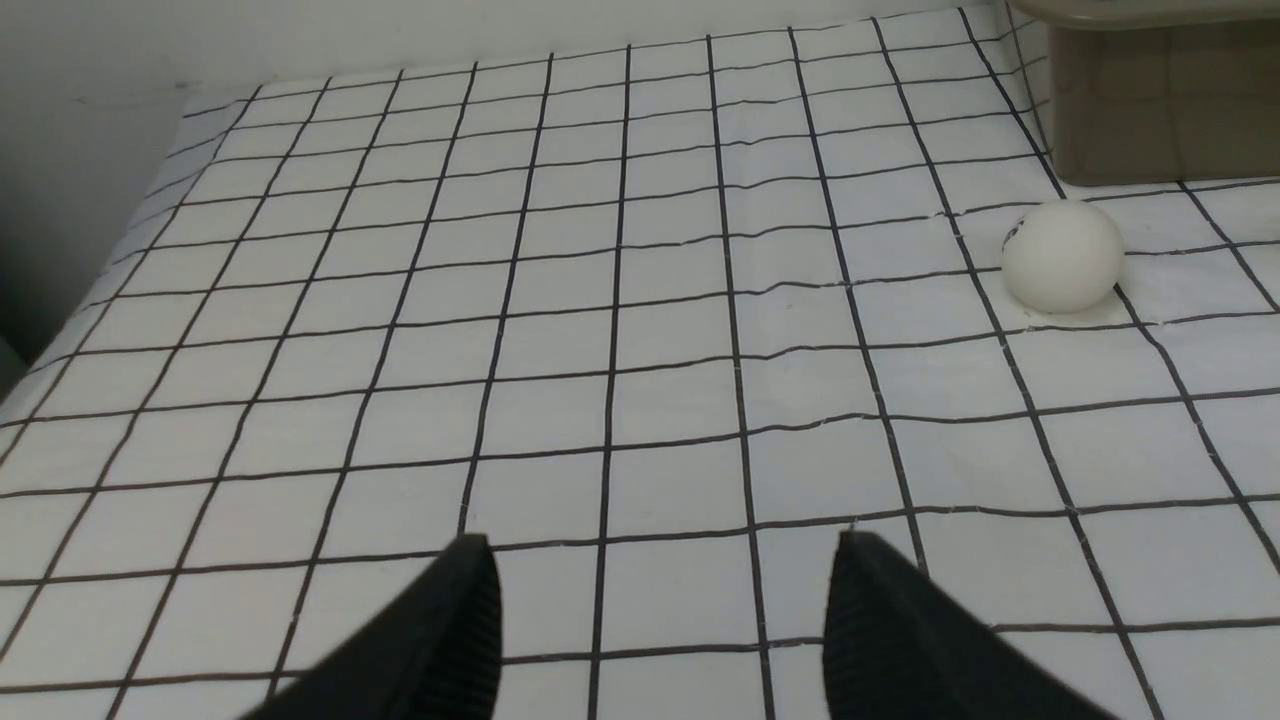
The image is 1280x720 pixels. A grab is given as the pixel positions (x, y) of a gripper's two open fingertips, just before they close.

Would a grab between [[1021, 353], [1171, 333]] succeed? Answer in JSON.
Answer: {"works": false, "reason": "misses"}

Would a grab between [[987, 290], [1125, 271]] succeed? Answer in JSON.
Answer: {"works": true}

